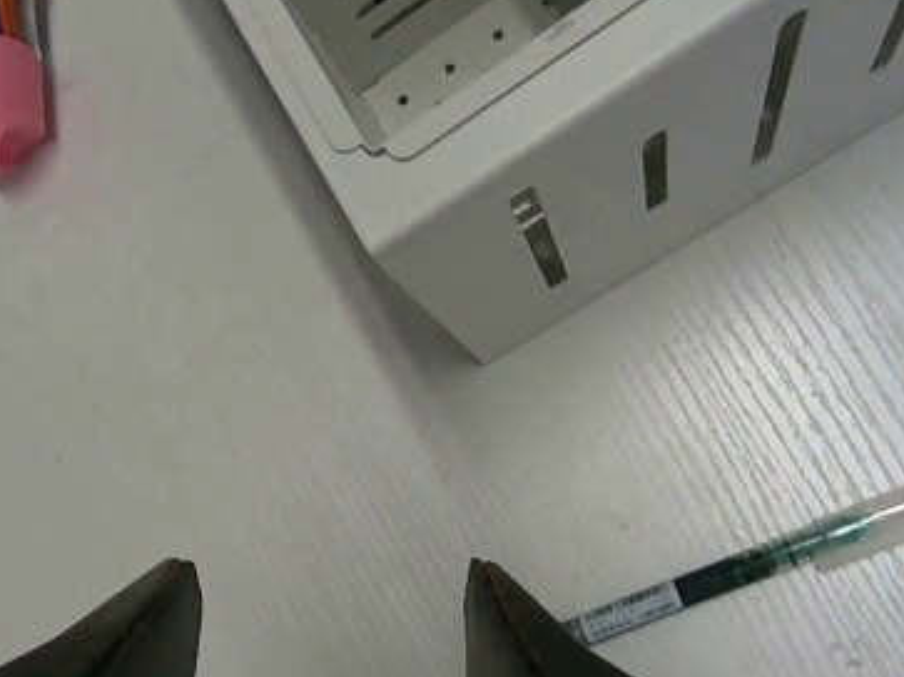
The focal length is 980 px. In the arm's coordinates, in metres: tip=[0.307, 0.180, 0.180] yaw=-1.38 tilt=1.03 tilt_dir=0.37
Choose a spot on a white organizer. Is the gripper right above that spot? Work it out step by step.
White organizer: pixel (539, 70)
Where the gripper would land: (504, 590)
Error right in the image ≈ 0.029 m
Error up in the image ≈ 0.098 m
Image right, in the arm's axes = (cos(yaw), sin(yaw)) = (cos(-1.38), sin(-1.38)) = (0.190, -0.982)
Image up, in the arm's axes = (-sin(yaw), cos(yaw)) = (0.982, 0.190)
Move = error right × image right + error up × image up = 0.029 × (0.190, -0.982) + 0.098 × (0.982, 0.190) = (0.102, -0.010) m
Goal = tip + move = (0.307, 0.180) + (0.102, -0.010) = (0.409, 0.170) m
Length of the move = √(0.102² + (-0.010)²) = 0.102 m
Lined up (within 0.02 m)? 0.102 ≥ 0.02, so no
